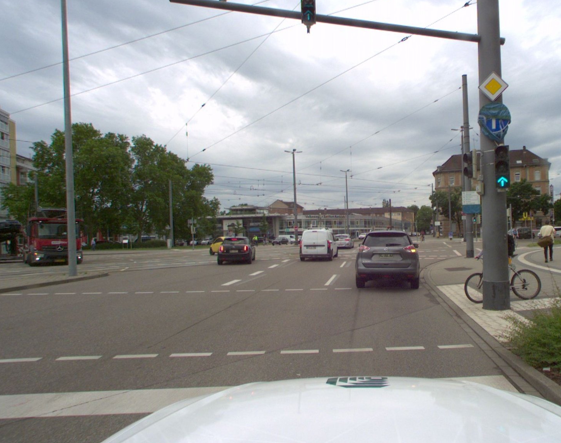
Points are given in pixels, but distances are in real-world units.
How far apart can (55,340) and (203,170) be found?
259 ft

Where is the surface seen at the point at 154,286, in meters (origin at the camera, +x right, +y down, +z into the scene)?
(-3.90, 2.10, 13.08)

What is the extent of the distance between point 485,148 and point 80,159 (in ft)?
202

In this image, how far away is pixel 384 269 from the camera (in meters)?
9.32

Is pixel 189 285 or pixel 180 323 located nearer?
pixel 180 323

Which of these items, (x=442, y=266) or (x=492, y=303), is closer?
(x=492, y=303)

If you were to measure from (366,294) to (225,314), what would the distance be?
378 centimetres

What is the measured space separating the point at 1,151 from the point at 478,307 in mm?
80912

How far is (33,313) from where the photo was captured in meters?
8.69

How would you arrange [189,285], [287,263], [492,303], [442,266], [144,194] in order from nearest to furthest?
[492,303], [189,285], [442,266], [287,263], [144,194]

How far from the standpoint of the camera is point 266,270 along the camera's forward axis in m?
16.8

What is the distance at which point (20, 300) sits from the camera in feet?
35.1

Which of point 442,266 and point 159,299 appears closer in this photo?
point 159,299

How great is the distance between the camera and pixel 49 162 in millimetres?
68155

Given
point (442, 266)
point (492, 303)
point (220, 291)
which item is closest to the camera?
point (492, 303)

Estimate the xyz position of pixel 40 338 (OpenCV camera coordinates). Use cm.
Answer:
(-353, 177, 644)

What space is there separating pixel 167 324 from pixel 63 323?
196cm

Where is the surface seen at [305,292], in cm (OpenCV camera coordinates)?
(76, 192, 1030)

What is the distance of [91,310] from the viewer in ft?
28.7

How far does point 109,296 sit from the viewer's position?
11.0 metres

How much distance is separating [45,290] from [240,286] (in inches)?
225

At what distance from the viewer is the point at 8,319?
26.9ft

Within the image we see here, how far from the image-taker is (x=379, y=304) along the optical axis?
8049 millimetres
